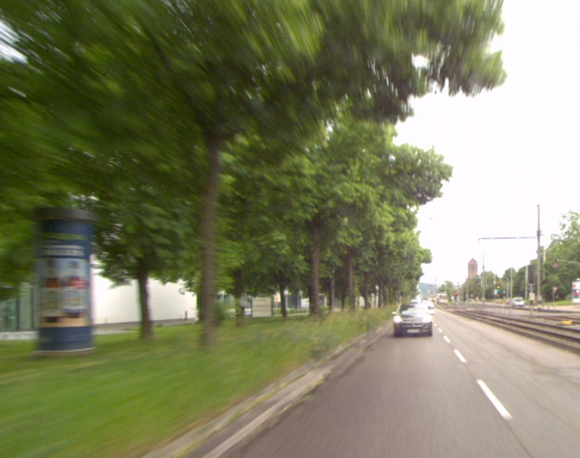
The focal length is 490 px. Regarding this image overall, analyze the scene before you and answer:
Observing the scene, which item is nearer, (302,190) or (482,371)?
(482,371)

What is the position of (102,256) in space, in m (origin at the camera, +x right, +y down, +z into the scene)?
(-7.18, 1.31, 22.66)

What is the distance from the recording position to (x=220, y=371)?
26.3 ft

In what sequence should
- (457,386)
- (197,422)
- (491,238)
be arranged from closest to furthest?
1. (197,422)
2. (457,386)
3. (491,238)

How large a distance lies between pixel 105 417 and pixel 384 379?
6367 mm

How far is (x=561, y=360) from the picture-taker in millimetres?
11042

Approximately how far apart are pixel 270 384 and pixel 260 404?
25.3 inches

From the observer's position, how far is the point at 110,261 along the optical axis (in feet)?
71.9

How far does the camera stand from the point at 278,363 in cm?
946

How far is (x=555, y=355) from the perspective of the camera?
39.7ft

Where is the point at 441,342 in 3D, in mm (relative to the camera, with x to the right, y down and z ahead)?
(5856, 4287, 17795)

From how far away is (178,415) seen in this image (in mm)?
5505

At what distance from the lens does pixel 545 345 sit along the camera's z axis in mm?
14437

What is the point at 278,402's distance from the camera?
25.8 feet

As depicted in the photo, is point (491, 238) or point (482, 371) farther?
point (491, 238)

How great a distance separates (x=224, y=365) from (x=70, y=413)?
4.29 m

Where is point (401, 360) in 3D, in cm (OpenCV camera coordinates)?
(307, 356, 1283)

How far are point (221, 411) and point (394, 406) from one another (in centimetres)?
272

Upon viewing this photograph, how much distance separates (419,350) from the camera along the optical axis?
15.5 m

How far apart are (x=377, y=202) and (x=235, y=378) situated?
12557mm

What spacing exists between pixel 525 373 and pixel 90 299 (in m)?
12.1

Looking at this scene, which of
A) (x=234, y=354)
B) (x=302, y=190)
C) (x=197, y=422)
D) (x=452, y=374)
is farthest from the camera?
(x=302, y=190)

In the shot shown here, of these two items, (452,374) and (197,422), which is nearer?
(197,422)
